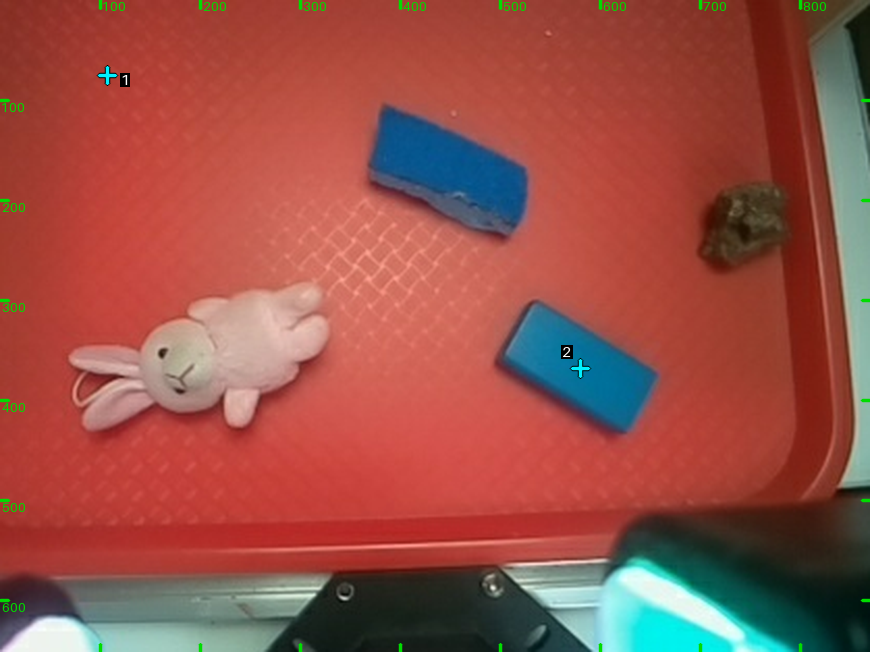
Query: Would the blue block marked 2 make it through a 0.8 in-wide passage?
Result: no
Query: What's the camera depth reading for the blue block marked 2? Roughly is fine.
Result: around 11 in
